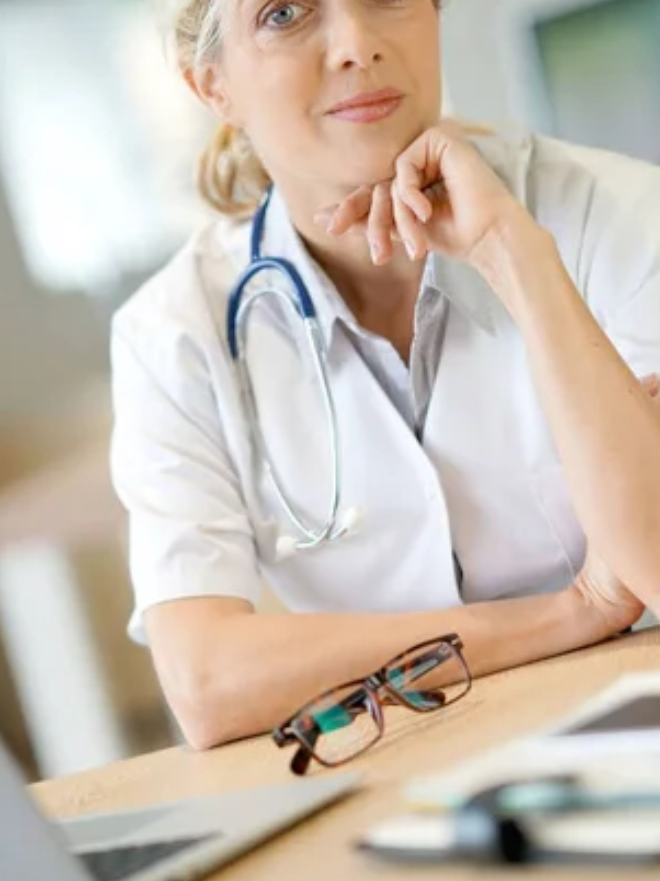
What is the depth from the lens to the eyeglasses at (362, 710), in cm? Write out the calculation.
Opposite edges: (278, 747), (462, 644)
Physical size parallel to the image plane ≈ 9.5 cm
Size in pixels = √((462 - 278)² + (747 - 644)²) = 211 px
Focal length ≈ 2630 px
Distance = focal length × physical size / size in pixels = 2630 × 9.5 / 211 = 118.4 cm
